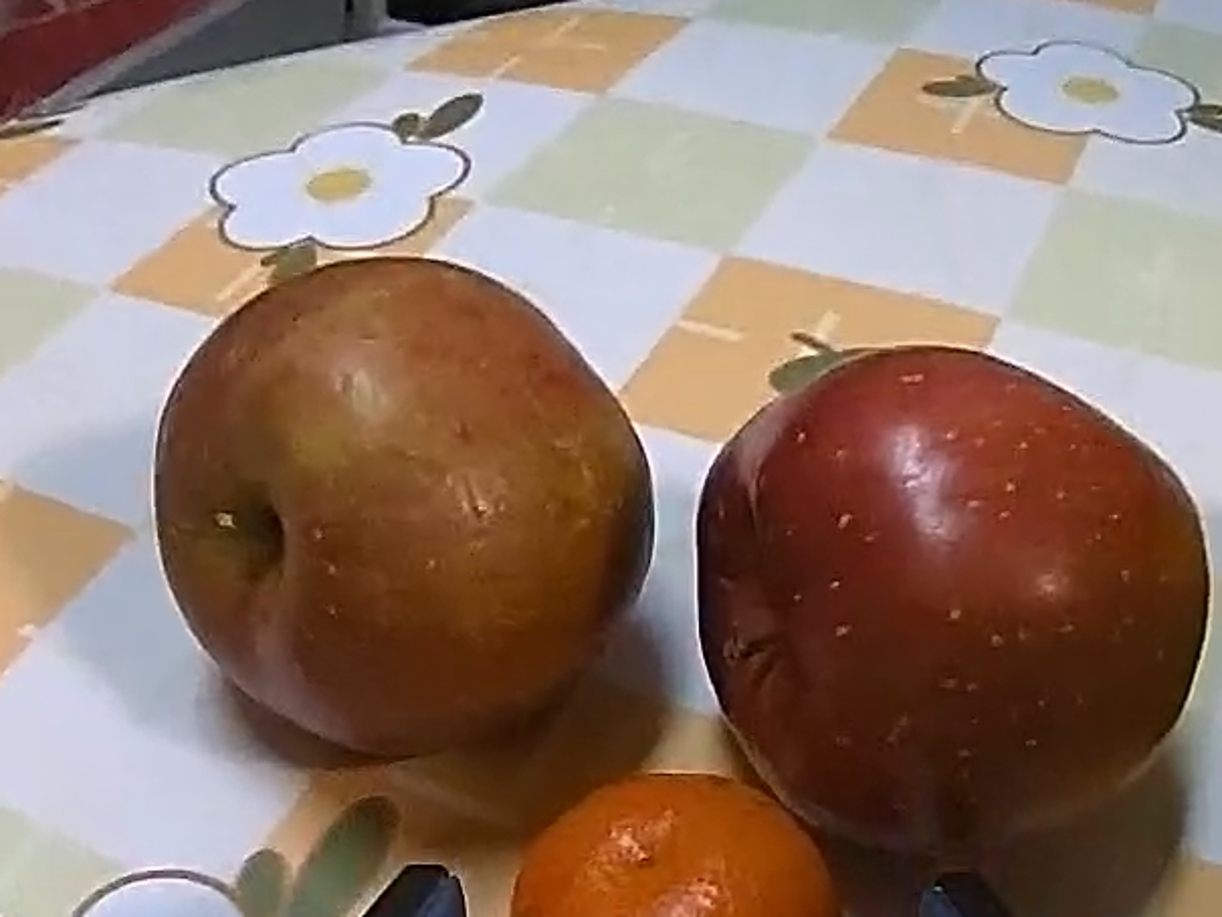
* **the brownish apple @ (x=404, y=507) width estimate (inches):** 2.4
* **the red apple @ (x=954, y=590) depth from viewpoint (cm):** 15.5
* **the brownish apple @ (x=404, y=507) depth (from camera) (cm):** 17.0
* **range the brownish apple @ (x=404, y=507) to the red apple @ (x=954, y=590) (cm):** 6.2
